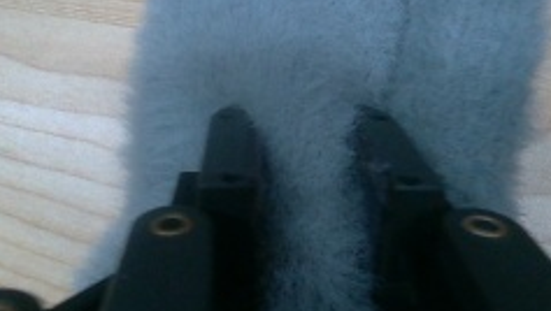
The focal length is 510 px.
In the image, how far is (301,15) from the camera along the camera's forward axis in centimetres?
12.7

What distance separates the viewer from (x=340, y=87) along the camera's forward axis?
115 millimetres

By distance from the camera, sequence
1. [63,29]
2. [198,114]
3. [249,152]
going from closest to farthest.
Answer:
[249,152], [198,114], [63,29]

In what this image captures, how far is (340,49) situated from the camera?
121mm

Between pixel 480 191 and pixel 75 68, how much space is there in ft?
0.363

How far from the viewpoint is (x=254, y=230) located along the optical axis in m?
0.078

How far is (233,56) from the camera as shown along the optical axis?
12.1 cm

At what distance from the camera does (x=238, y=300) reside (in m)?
0.081

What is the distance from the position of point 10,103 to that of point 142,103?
43 millimetres

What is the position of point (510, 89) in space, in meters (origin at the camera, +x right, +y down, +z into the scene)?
(0.055, -0.016, 0.120)

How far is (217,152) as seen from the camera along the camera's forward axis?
0.086 meters

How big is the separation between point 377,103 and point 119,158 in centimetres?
6.4

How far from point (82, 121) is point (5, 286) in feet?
0.149

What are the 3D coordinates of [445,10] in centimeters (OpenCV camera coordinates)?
(4.4, -3.8, 13.1)

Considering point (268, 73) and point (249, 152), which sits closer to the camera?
point (249, 152)

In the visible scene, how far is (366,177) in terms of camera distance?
91 mm

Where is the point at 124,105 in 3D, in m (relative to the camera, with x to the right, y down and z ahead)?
(-0.041, -0.014, 0.133)

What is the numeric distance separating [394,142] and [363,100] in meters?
0.023

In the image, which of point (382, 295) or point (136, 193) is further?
point (136, 193)

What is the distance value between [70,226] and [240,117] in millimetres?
54

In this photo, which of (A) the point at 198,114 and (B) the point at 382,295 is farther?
(A) the point at 198,114

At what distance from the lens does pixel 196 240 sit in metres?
0.068

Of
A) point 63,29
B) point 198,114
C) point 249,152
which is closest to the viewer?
point 249,152
